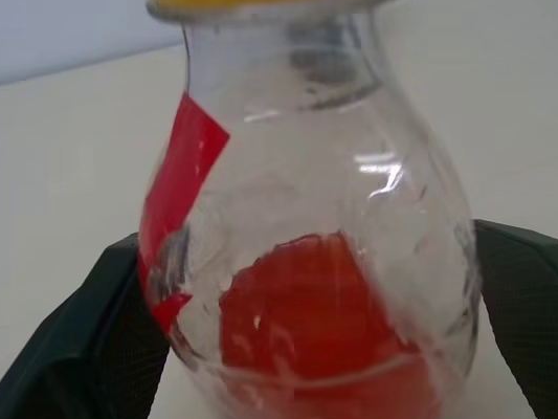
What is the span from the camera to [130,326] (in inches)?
2.72

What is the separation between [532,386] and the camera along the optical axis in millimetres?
72

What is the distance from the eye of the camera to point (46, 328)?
64 millimetres

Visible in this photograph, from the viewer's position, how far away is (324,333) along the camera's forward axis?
71 mm

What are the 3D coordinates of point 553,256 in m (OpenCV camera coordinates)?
(0.048, 0.008, 0.070)

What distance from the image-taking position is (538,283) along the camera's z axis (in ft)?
0.23

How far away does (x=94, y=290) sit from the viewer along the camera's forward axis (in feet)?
0.23

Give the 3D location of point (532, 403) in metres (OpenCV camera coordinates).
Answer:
(0.046, 0.035, 0.073)

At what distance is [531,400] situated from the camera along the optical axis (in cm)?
7.3

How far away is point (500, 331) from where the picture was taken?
8.0 cm

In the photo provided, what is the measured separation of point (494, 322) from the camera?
83 millimetres
